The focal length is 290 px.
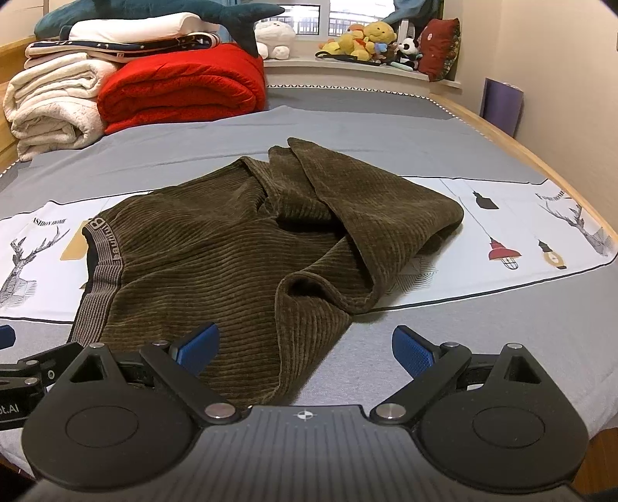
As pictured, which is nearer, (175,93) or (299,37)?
(175,93)

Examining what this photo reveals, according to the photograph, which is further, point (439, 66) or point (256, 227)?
point (439, 66)

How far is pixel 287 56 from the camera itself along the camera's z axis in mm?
1165

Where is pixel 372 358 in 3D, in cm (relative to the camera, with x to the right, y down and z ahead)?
(6.7, 10.1, 27.7)

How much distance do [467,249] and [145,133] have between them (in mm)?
915

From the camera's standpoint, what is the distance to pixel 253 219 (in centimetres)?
38.2

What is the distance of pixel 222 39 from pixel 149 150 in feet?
1.942

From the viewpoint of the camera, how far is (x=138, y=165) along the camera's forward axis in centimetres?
60.2

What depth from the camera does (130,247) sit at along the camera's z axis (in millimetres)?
367

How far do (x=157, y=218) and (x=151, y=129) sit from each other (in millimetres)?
580

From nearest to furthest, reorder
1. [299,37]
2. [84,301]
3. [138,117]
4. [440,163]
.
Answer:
[84,301] → [440,163] → [138,117] → [299,37]

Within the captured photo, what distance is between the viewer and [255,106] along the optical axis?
0.832 m

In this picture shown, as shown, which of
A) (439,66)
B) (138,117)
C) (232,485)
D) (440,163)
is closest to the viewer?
(232,485)

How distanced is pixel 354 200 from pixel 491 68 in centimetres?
145.3

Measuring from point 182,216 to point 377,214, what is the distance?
0.275 meters

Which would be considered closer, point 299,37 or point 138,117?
point 138,117

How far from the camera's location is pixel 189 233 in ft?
1.232

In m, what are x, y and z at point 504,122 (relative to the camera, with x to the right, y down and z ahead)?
(0.958, -0.664, 1.041)

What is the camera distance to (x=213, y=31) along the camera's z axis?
812 millimetres

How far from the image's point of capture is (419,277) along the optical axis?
0.361m

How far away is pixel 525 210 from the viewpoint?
0.510m

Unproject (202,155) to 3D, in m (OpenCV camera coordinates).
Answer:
(-0.247, -0.246, 0.622)

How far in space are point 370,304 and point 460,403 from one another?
241 mm
